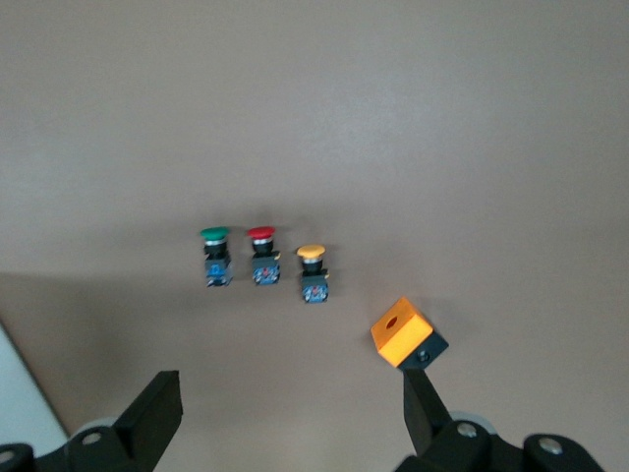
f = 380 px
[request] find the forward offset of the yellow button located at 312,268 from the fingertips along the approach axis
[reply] 37.0 cm
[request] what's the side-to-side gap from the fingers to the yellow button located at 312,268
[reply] 0.8 cm right
